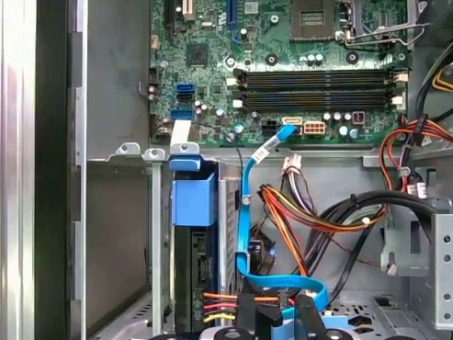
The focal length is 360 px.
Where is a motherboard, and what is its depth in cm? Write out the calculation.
Pixel: (272, 36)
Endpoints: (151, 45), (407, 45)
Size in pixels = 407 - 151 = 256 px
Physical size ≈ 24.0 cm
Distance = focal length · physical size / size in pixels = 360 · 24.0 / 256 = 33.8 cm
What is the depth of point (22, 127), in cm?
39.0
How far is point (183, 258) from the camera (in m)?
0.212
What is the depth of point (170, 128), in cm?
35.1
